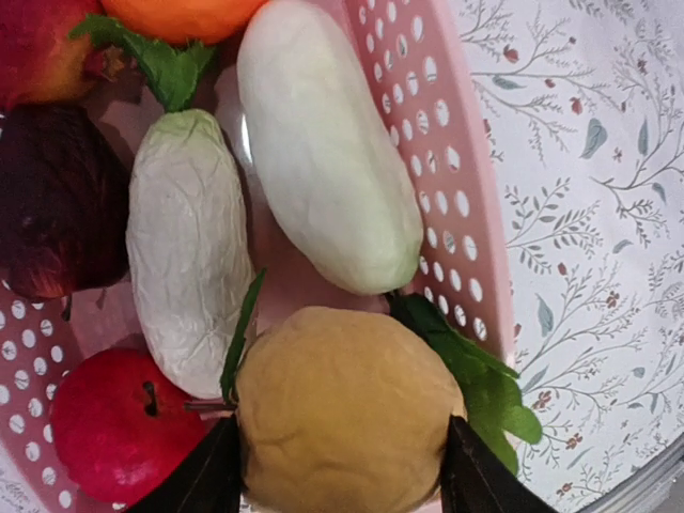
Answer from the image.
- nearest to cam (the point at (226,424)|the point at (105,152)): The point at (226,424).
- the point at (425,398) distance from lens: 8.8 cm.
- the point at (91,465) range from camera: 10.3 cm.
- the point at (95,181) depth from viewpoint: 11.6 cm.
- the point at (91,465)–the point at (226,424) distance: 8.0 cm.
- the point at (637,363) z-depth: 22.6 cm.
